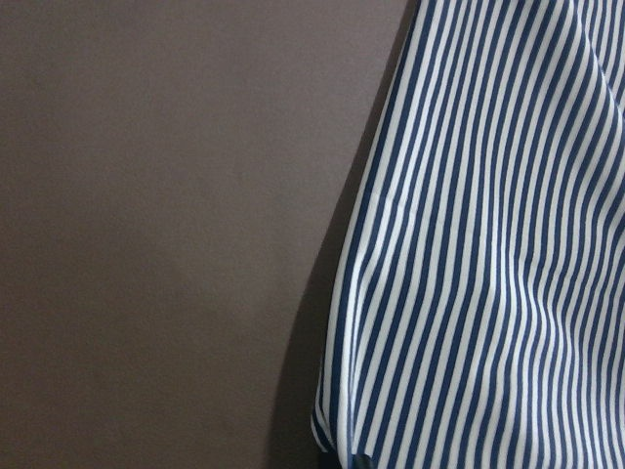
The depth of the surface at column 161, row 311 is 15.0 cm.
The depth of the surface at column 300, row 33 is 17.5 cm.
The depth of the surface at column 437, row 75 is 19.5 cm.
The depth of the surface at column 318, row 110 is 17.5 cm.
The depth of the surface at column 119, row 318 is 14.6 cm.
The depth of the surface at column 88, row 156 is 14.7 cm.
